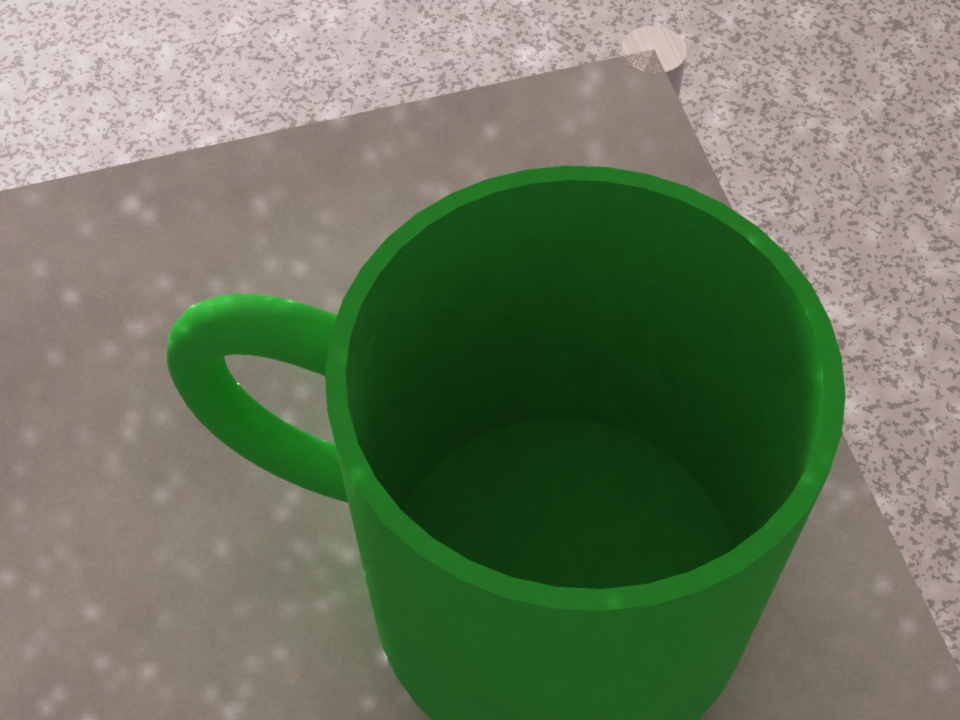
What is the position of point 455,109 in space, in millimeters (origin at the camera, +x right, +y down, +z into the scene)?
(-6, -63, 324)

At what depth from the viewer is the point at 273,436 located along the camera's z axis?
0.797 feet

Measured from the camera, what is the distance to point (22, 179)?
115.1 centimetres

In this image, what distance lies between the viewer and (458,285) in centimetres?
22.1

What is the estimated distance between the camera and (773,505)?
22.0cm

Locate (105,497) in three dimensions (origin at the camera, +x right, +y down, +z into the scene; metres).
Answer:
(-0.078, 0.029, 0.269)

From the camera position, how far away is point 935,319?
106.1 centimetres

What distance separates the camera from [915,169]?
114.5 cm

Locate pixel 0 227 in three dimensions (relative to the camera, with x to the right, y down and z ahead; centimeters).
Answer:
(-11.4, -3.1, 30.6)

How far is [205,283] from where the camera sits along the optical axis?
0.974 ft

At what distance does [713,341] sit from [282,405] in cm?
10.0

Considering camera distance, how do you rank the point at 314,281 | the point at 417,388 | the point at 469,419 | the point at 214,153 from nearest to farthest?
the point at 417,388 < the point at 469,419 < the point at 314,281 < the point at 214,153

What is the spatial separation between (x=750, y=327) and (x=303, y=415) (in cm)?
10.7

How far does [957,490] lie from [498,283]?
0.841m

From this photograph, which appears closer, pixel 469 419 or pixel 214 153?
pixel 469 419

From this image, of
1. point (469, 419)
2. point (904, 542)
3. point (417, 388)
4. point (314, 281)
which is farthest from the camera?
point (904, 542)

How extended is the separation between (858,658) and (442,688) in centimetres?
8.4

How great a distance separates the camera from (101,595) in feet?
0.844

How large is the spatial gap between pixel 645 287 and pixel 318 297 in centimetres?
9.5

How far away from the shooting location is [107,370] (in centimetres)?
28.5

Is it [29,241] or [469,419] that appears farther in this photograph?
[29,241]

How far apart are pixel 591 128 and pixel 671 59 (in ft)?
0.104
